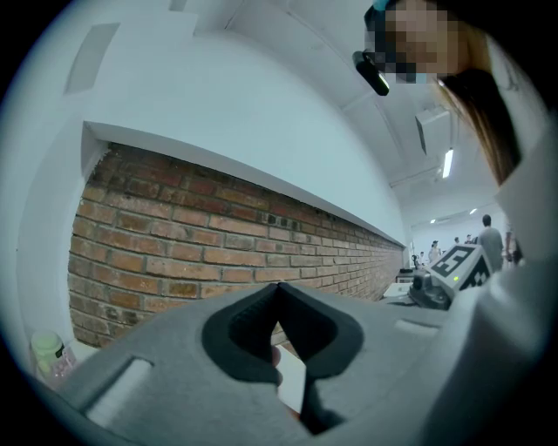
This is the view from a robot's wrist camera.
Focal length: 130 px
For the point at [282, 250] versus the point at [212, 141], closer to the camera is the point at [212, 141].
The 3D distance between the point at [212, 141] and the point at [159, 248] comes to 36.1 cm.
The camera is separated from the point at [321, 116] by 89.0 cm.
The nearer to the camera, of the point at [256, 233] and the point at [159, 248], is the point at [159, 248].
